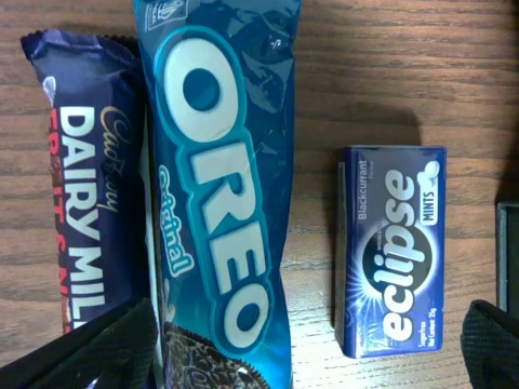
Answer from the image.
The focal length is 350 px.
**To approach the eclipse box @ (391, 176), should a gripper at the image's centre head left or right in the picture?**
Right

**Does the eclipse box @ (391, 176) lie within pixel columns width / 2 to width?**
Yes

